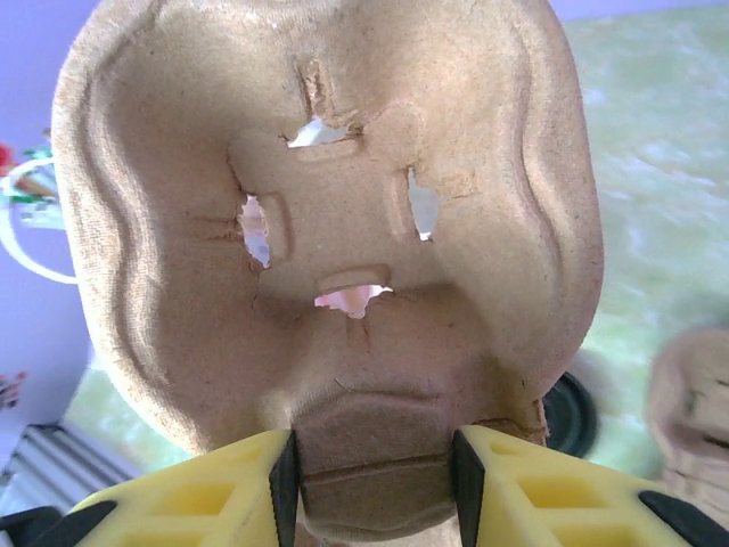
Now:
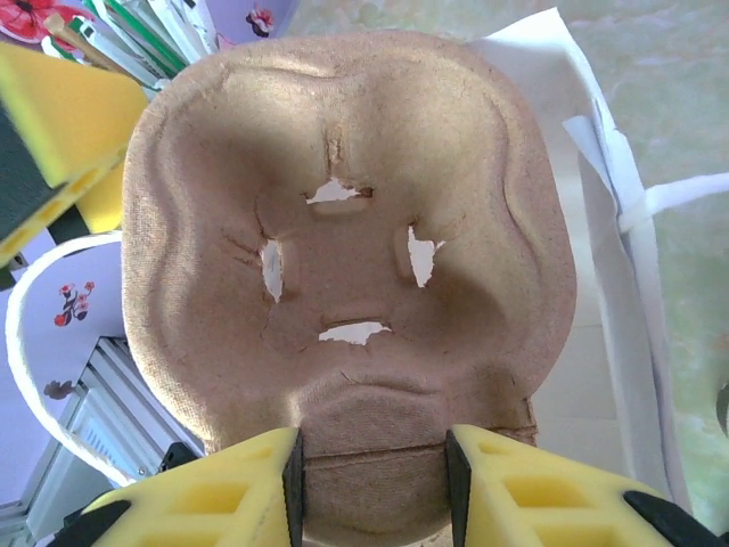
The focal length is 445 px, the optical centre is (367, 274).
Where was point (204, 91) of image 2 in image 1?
moved
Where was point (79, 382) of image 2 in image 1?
[4, 471]
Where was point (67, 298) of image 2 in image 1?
[1, 386]
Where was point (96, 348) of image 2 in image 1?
[24, 436]
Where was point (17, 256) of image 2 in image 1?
out of view
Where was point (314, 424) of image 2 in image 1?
moved
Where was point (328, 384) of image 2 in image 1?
moved
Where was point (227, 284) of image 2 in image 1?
moved
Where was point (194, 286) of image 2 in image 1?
moved
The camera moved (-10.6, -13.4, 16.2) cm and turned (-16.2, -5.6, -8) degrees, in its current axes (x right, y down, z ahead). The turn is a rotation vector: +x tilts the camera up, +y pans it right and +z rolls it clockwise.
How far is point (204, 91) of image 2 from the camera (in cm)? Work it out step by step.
In image 1: it moved, so can't triangulate
Depth by eye: about 9.8 cm
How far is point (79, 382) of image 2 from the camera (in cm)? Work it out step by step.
In image 1: (4, 471)
Lens distortion: small
Corrected for the turn = (4, 471) rotated by (16.2, 5.6, 8) degrees = (78, 285)
Shift in y = 285 - 382 = -97 px
Pixels from centre = 285 - 274 = 11 px
Depth = (focal length * move down - pixels from centre * move ahead) / shift = (445 * (-13.4) - 11 * 16.2) / (-97) = (-5963 - 178.2) / (-97) = -6141.2 / (-97) = 63.3 cm
